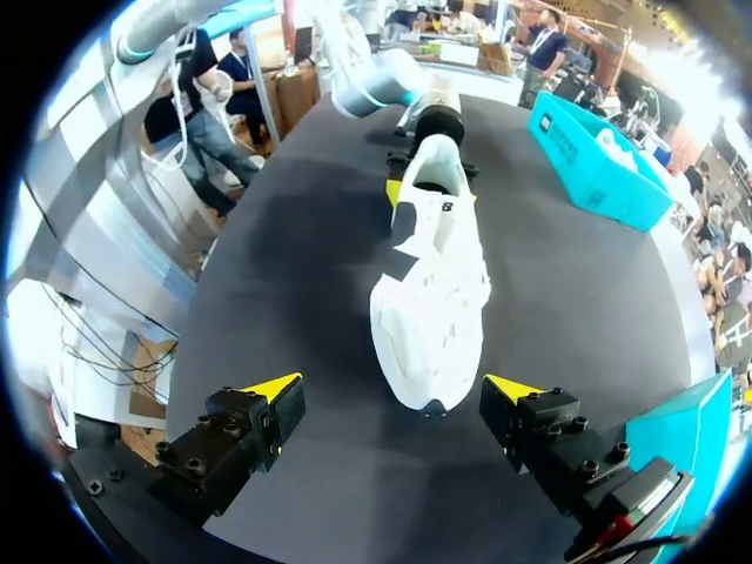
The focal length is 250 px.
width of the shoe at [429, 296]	9.8 cm.
